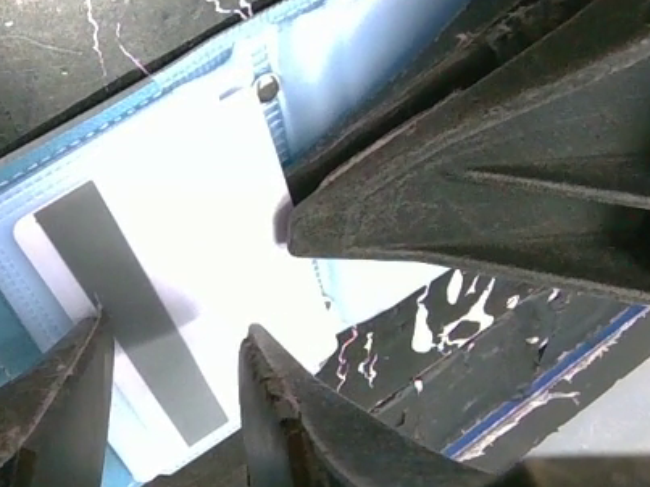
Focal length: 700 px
How far off is the spot at [62, 313] from whoever took this picture in cm? No need to be exact. The distance from the camera to the spot at [62, 313] is 13 centimeters.
I want to know how far the spot at [228, 271] is from the camera. I need it in cm. No need to be exact. The z-distance from the camera to the spot at [228, 271] is 15 centimeters.
Say the depth of the spot at [629, 213]. I need it in cm. No need to be exact. As far as I can tell, the spot at [629, 213] is 16 centimeters from the camera.
how much further back is the spot at [233, 421] compared to the spot at [305, 478]
I need it in cm. No need to be exact. Relative to the camera, the spot at [233, 421] is deeper than the spot at [305, 478] by 11 centimeters.
I want to know how far the spot at [63, 157] is from the camera. I need it in cm. No need to be exact. The picture puts the spot at [63, 157] at a depth of 12 centimeters.
